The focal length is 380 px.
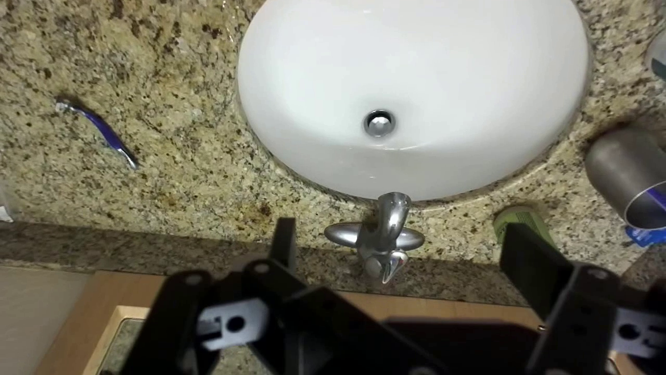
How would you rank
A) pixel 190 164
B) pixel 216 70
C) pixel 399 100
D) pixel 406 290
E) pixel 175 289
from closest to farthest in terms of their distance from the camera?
1. pixel 175 289
2. pixel 216 70
3. pixel 399 100
4. pixel 190 164
5. pixel 406 290

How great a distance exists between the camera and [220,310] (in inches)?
4.28

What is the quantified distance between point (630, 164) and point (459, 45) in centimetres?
24.8

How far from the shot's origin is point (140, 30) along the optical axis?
1.381 feet

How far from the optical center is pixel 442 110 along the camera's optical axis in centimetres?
49.3

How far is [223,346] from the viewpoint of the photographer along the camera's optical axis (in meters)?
0.114

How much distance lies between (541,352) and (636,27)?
18.92 inches

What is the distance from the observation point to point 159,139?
51.7 cm

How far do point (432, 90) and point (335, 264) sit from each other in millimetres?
323

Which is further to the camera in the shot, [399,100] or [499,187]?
[499,187]

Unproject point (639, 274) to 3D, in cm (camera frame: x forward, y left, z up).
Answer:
(65.5, -52.5, -14.6)

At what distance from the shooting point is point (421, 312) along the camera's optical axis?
1.922 ft

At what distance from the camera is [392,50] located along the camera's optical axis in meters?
0.439

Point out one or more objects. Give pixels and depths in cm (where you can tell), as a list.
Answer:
- white basin (416, 77): 46.2 cm
- razor (104, 130): 50.5 cm
- green soap bottle (520, 218)
- chrome tap (384, 229): 51.0 cm

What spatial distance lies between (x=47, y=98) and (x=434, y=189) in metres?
0.535

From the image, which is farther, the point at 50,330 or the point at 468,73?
the point at 50,330

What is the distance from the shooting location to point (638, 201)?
467 millimetres

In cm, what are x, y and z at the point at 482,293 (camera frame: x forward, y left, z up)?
(62.2, -24.4, -17.0)
